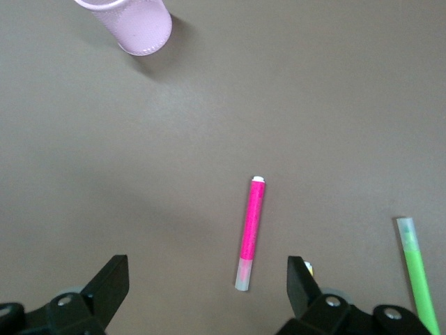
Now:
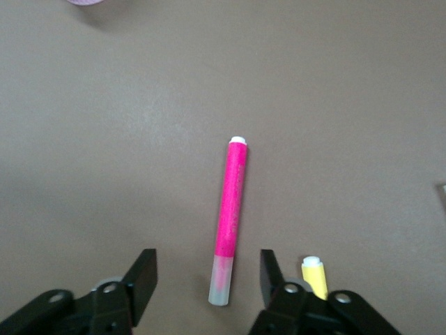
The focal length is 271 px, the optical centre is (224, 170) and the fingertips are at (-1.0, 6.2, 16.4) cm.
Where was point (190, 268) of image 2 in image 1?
[220, 265]
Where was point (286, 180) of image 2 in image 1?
[291, 208]
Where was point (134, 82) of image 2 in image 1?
[180, 125]
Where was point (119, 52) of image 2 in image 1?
[168, 99]
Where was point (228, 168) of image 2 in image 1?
[251, 199]
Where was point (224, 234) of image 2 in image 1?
[247, 244]
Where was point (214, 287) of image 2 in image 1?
[239, 279]
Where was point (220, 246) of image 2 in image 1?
[244, 252]
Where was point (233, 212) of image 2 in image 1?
[254, 230]
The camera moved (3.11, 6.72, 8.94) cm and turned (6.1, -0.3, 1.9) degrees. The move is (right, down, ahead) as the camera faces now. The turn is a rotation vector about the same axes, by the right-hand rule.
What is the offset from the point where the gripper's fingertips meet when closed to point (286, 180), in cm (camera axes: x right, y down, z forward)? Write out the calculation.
Match in image 1: (291, 208)
Lens distortion: small
Corrected for the turn = (291, 208) rotated by (-6.1, 0.3, -1.9) degrees = (296, 236)
Parallax in y = 236 - 180 = 56 px
Pixels from centre = 236 - 170 = 66 px
Depth = (focal length · move down - pixels from centre · move ahead) / parallax = (271 · 6.72 - 66 · 8.94) / 56 = (1821.12 - 590.04) / 56 = 1231.08 / 56 = 22.0 cm
Right of the camera = (x - centre x) · depth / focal length = (286 - 224) · 22.0 / 271 = 5.0 cm
Down from the camera = (y - centre y) · depth / focal length = (180 - 170) · 22.0 / 271 = 0.8 cm
From the fingertips = (right, down, depth) - fingertips = (5.0, 0.8, 22.0) - (-1.0, 6.2, 16.4) = (6.0, -5.4, 5.6) cm
Between the fingers? no
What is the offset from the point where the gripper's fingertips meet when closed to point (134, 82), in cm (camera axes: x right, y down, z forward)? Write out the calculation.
Match in image 1: (180, 125)
Lens distortion: small
Corrected for the turn = (180, 125) rotated by (-6.1, 0.3, -1.9) degrees = (181, 156)
Parallax in y = 156 - 82 = 74 px
Pixels from centre = 156 - 170 = -14 px
Depth = (focal length · move down - pixels from centre · move ahead) / parallax = (271 · 6.72 - (-14) · 8.94) / 74 = (1821.12 - (-125.16)) / 74 = 1946.28 / 74 = 26.3 cm
Right of the camera = (x - centre x) · depth / focal length = (134 - 224) · 26.3 / 271 = -8.7 cm
Down from the camera = (y - centre y) · depth / focal length = (82 - 170) · 26.3 / 271 = -8.5 cm
From the fingertips = (right, down, depth) - fingertips = (-8.7, -8.5, 26.3) - (-1.0, 6.2, 16.4) = (-7.7, -14.7, 9.9) cm
Between the fingers? no
